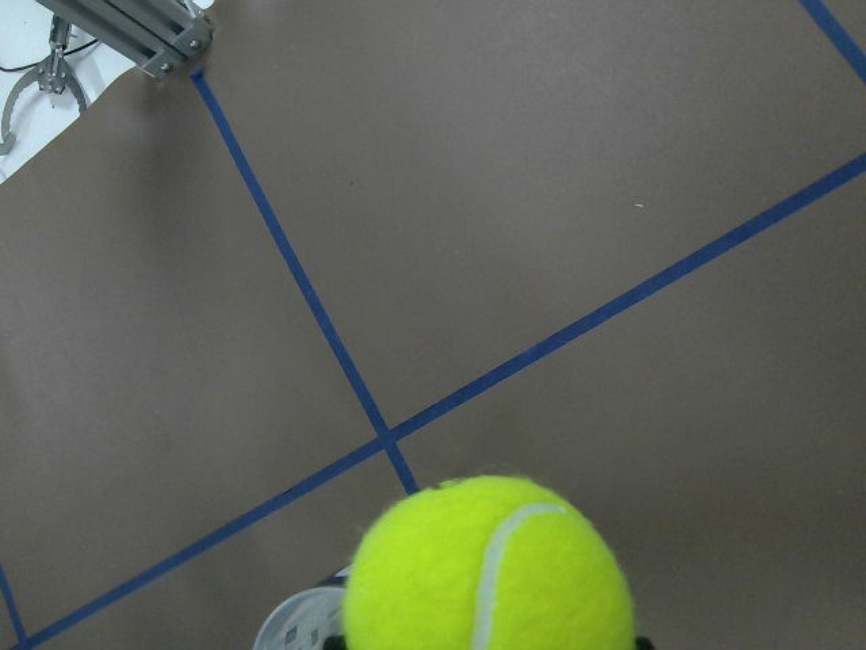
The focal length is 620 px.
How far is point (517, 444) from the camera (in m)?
0.434
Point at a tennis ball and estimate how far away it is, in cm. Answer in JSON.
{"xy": [482, 562], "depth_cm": 12.5}
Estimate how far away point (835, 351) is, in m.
0.379
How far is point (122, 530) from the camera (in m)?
0.532
